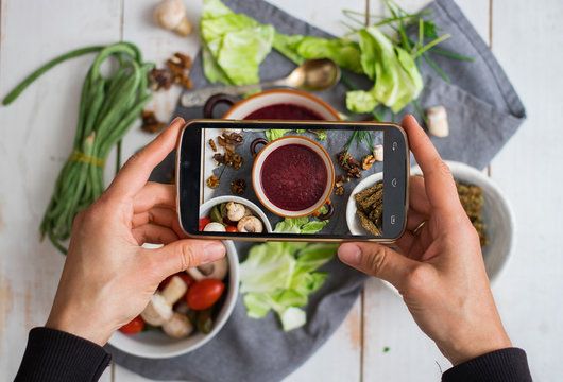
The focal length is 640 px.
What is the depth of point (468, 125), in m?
0.697
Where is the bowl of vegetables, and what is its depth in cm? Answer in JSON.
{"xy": [184, 311], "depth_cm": 66.9}
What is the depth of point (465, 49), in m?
0.702
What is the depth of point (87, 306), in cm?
52.8
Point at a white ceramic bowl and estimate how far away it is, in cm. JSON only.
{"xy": [192, 342], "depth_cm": 63.9}
